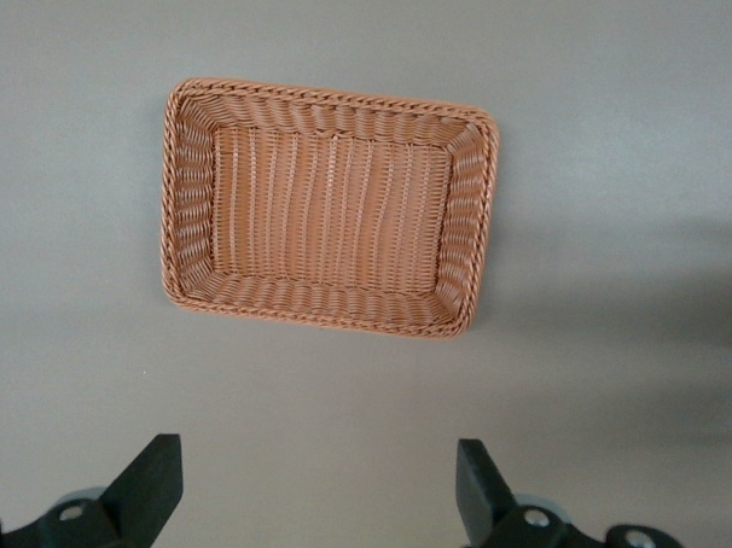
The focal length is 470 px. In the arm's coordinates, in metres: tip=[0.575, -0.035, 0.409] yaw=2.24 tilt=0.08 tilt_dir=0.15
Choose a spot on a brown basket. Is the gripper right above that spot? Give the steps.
Brown basket: pixel (323, 207)
Going straight down, the gripper lands at: (354, 286)
Error right in the image ≈ -0.035 m
Error up in the image ≈ 0.095 m
Image right, in the arm's axes = (cos(yaw), sin(yaw)) = (cos(2.24), sin(2.24)) = (-0.620, 0.784)
Image up, in the arm's axes = (-sin(yaw), cos(yaw)) = (-0.784, -0.620)
Move = error right × image right + error up × image up = -0.035 × (-0.620, 0.784) + 0.095 × (-0.784, -0.620) = (-0.053, -0.086) m
Target = tip + move = (0.575, -0.035) + (-0.053, -0.086) = (0.522, -0.121) m
Length of the move = √((-0.053)² + (-0.086)²) = 0.101 m
Lined up (within 0.02 m)? 0.101 ≥ 0.02, so no
